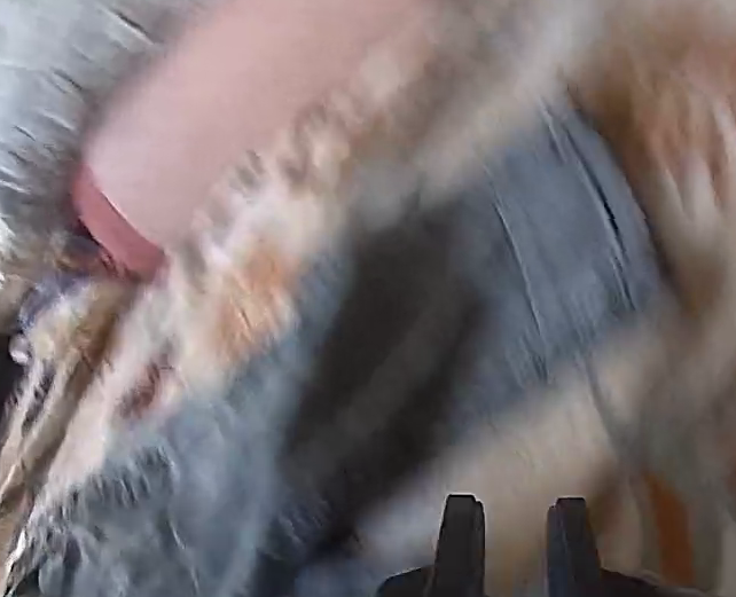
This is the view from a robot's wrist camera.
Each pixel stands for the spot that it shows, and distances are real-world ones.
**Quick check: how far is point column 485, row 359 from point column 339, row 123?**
38 centimetres

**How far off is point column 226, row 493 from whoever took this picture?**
40 centimetres

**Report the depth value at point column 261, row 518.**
32 centimetres

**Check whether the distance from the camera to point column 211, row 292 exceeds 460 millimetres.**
yes

